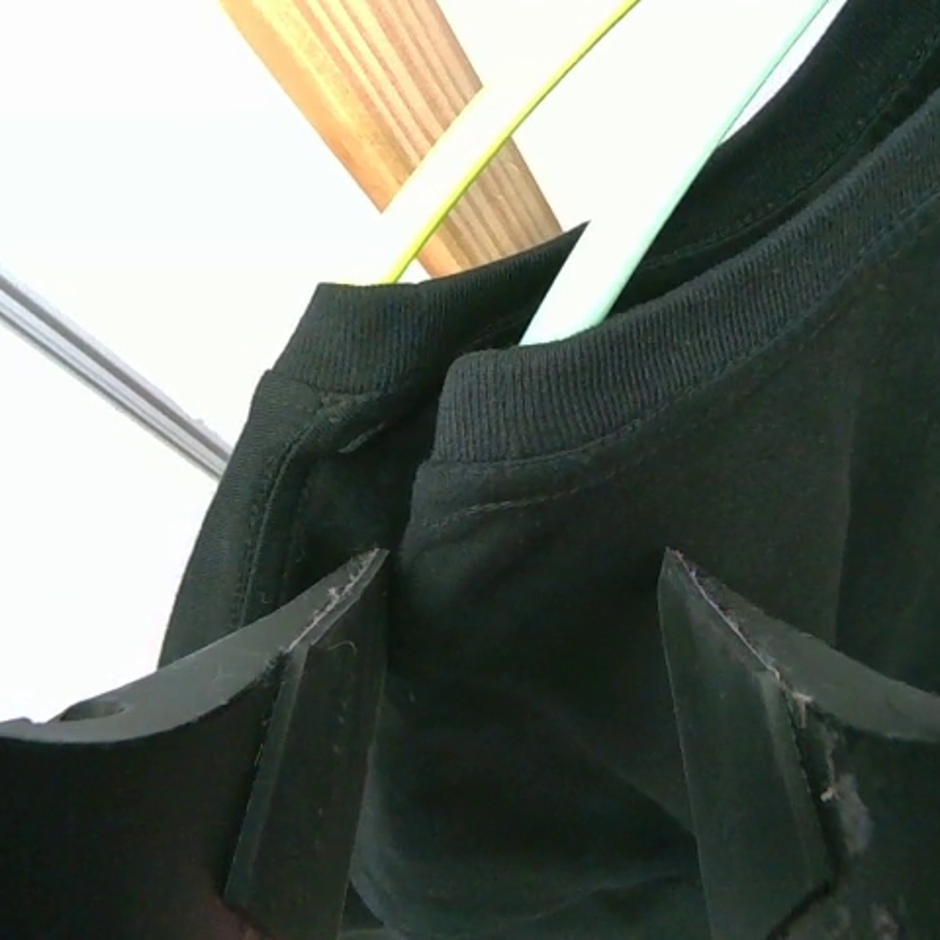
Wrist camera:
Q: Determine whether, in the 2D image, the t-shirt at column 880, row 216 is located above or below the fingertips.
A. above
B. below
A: A
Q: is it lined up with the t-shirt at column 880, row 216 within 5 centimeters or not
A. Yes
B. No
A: B
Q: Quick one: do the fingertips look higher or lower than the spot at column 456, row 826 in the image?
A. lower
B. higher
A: B
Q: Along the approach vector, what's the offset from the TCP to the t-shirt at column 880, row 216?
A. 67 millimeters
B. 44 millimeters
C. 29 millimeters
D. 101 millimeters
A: C
